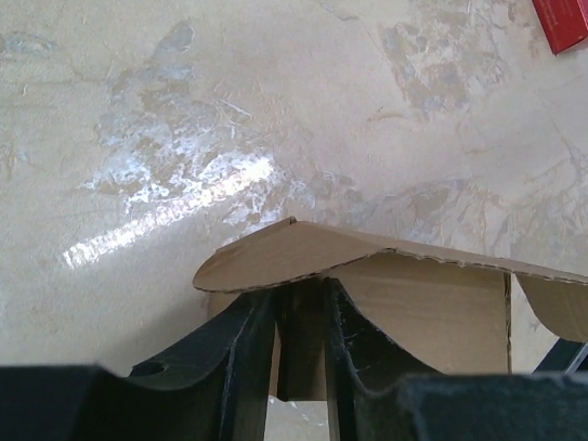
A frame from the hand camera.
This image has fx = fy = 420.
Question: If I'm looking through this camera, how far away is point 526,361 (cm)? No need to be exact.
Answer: Approximately 32 centimetres.

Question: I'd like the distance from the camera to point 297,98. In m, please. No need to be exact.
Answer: Approximately 0.28 metres.

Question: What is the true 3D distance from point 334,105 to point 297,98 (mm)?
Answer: Approximately 28 millimetres.

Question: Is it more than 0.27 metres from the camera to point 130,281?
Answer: No.

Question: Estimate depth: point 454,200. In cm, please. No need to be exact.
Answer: Approximately 32 centimetres.

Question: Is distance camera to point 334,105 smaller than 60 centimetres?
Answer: Yes.

